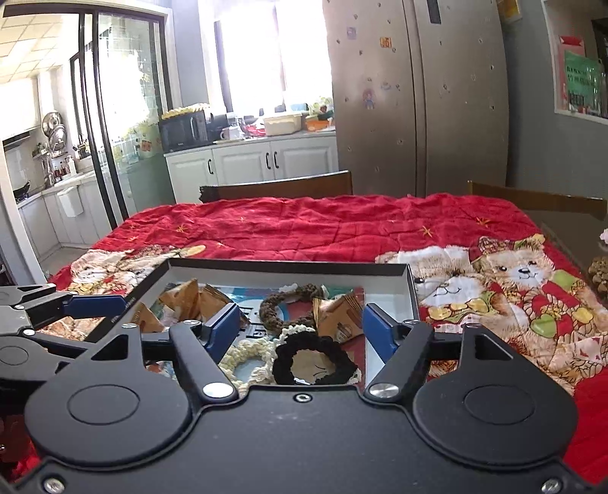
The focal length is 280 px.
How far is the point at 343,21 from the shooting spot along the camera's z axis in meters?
1.033

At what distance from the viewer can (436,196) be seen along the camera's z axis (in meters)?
0.548

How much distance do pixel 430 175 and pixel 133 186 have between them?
6.586ft

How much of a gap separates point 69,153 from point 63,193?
44.29 inches

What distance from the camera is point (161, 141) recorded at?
1967 mm

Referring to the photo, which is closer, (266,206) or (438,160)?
(266,206)

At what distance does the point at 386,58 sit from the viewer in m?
1.082

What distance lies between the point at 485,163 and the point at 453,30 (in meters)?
0.695

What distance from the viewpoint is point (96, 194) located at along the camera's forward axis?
206.4cm

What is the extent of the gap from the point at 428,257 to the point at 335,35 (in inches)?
48.02

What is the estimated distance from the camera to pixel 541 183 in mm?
919

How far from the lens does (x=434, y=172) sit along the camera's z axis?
49.89 inches

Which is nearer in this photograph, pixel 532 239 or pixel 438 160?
pixel 532 239

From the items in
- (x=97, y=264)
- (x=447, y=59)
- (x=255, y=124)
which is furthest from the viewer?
(x=255, y=124)

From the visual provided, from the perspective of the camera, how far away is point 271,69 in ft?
6.446

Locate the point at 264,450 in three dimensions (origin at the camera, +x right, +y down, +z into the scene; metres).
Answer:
(-0.007, 0.037, 0.039)

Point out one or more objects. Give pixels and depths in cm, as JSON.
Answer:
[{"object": "red teddy-bear cloth", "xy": [323, 228], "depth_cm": 47.8}, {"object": "cream scrunchie", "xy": [247, 359], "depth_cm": 23.9}, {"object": "black scrunchie", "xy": [315, 361], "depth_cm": 21.6}]

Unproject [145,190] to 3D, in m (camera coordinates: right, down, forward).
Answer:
(-1.239, -0.387, 1.976)
